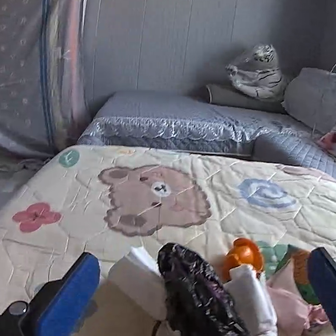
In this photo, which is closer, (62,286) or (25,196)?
(62,286)

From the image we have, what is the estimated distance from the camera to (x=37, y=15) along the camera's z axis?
144.6cm

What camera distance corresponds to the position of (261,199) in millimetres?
479

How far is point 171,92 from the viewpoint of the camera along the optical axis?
2280mm

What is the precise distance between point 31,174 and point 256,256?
1.85 metres

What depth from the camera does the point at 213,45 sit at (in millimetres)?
2164

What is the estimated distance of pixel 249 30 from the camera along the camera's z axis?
2.11 m

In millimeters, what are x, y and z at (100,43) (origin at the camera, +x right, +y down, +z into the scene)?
(-632, -1098, 2075)

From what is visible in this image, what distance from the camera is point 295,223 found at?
0.41 m

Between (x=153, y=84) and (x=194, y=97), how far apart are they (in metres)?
0.39

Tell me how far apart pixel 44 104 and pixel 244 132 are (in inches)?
55.69

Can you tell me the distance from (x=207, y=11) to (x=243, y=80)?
2.399 ft

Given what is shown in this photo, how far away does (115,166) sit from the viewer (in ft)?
1.89

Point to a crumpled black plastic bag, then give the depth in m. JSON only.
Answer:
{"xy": [203, 307], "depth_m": 0.171}

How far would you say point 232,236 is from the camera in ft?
1.25

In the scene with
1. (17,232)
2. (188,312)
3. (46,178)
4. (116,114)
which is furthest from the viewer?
(116,114)

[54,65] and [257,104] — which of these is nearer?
[54,65]

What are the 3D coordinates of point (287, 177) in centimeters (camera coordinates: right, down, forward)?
(28.0, 2.1, 56.5)
